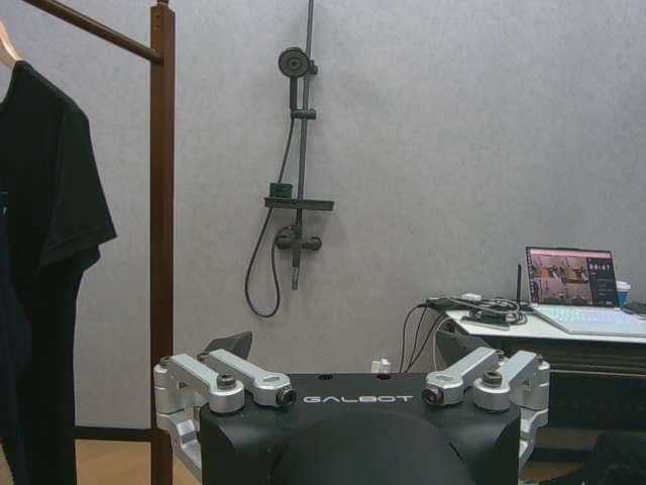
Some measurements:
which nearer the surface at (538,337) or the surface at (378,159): the surface at (538,337)
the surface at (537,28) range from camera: 1.64 m
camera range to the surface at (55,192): 0.48 m
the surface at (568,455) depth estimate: 1.80 m
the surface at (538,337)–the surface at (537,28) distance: 1.28 m
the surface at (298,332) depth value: 1.76 m
